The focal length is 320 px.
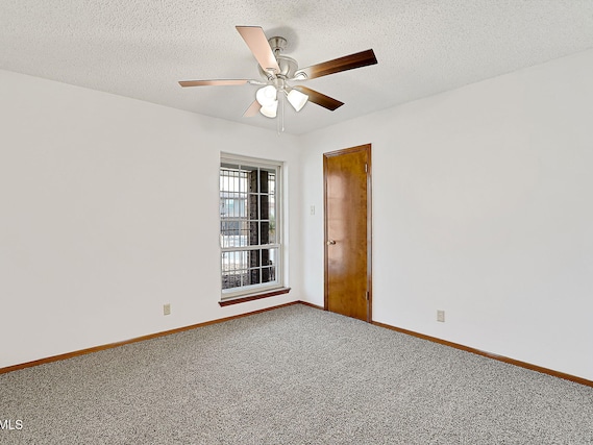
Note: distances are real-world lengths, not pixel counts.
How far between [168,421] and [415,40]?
2.91 m

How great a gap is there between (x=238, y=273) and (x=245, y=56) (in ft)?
8.57

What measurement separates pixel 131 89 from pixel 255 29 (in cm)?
189

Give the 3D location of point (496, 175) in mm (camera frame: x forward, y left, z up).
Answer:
(2855, -1711, 402)

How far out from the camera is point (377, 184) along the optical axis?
3.73 metres

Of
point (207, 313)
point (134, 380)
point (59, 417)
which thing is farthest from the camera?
point (207, 313)

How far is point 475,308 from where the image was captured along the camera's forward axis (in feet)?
9.79

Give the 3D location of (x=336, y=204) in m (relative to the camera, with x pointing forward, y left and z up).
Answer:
(4.15, -0.50, 0.22)

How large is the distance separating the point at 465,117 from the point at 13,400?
416cm

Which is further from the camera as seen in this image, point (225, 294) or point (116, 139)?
point (225, 294)

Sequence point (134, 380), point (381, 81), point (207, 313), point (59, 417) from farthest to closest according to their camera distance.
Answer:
point (207, 313), point (381, 81), point (134, 380), point (59, 417)

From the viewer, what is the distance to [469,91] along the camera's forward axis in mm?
2999

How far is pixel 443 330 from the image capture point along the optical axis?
3196 mm

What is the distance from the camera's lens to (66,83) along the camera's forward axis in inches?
107

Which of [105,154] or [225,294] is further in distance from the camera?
[225,294]

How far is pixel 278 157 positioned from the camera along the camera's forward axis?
4408 mm

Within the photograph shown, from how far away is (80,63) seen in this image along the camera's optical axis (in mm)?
2407

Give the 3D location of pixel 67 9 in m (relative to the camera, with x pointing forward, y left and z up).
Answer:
(1.81, 1.32, 1.22)

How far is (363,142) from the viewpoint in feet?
12.7

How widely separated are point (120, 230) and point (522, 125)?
364cm

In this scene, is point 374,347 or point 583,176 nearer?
point 583,176

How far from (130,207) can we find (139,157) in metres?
0.50

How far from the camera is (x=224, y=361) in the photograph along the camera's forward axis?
2.72 metres
